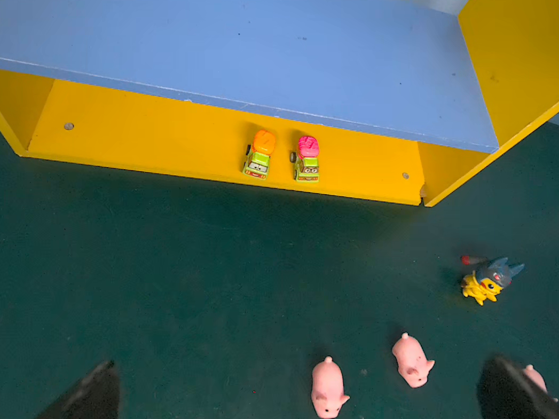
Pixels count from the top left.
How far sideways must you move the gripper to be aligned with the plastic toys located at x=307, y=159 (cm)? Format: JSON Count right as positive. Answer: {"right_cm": 0.8}
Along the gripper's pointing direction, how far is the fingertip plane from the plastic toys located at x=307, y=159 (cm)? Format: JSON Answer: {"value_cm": 32.0}
